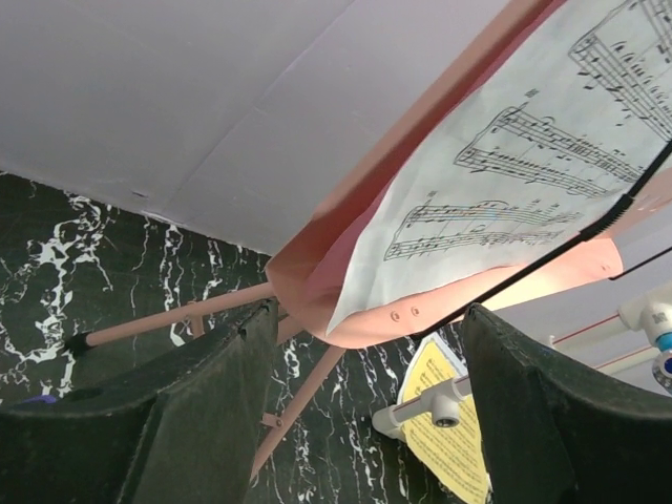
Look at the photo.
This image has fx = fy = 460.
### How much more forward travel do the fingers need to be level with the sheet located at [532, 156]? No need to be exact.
That'd be 4 centimeters.

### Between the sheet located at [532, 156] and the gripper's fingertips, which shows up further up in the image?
In the image, the sheet located at [532, 156] appears further up.

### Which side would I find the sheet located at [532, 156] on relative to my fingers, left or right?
Should be right.

